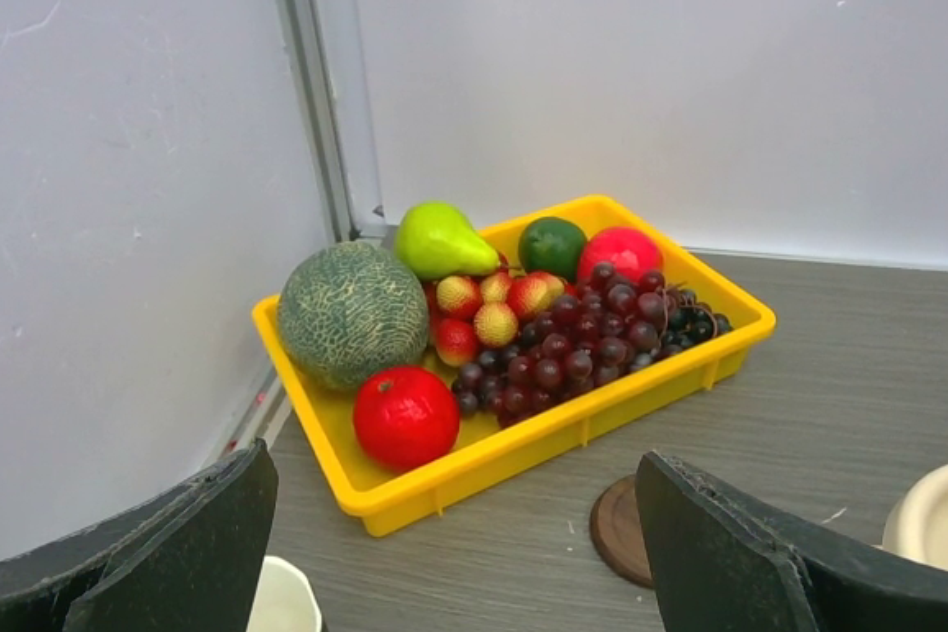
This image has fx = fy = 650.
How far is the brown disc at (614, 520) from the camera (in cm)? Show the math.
Real size ≈ 6.5 cm
Edges: (609, 486), (624, 577)
Size in the image = √((624 - 609)² + (577 - 486)²) = 92 px
Distance from the camera = focal length × real size / size in the image = 650 × 6.5 / 92 = 45.9 cm
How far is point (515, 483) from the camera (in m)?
0.479
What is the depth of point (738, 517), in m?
0.100
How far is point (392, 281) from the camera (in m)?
0.481
